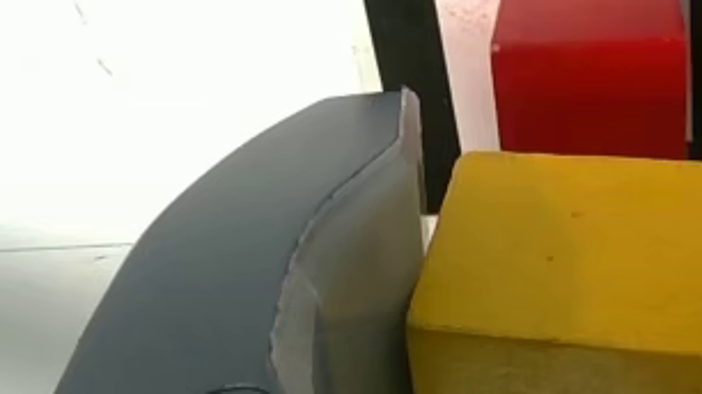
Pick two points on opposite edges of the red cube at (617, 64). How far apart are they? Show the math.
Real size: about 4.0 cm
Edge pixels: (492, 64), (687, 64)
Apparent size = 687 - 492 = 195 px
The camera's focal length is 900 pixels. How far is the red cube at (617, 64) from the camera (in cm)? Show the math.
Depth = focal length * real size / apparent size = 900 * 4.0 / 195 = 18.5 cm
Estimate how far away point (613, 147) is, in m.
0.20
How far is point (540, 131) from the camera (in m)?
0.20
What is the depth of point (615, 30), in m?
0.19
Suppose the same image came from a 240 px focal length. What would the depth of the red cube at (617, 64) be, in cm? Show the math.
Depth = focal length * real size / apparent size = 240 * 4.0 / 195 = 4.9 cm
